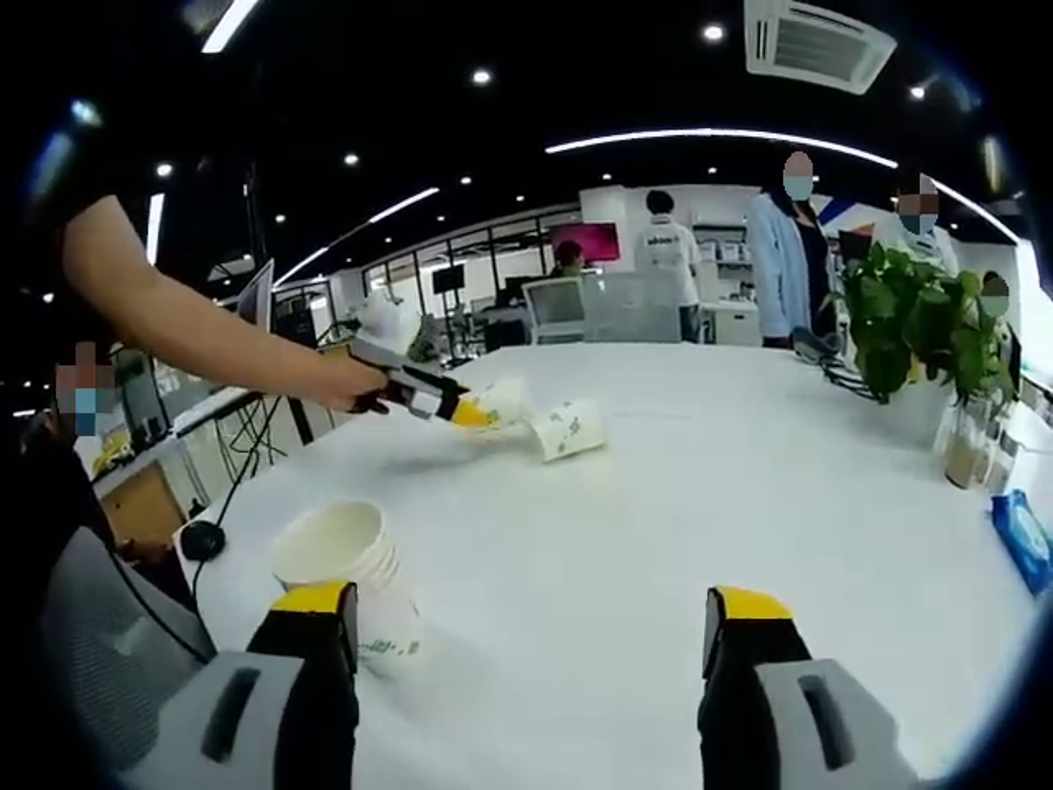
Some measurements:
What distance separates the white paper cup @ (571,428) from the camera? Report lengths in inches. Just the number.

16

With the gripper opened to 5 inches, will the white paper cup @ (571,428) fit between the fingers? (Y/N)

Y.

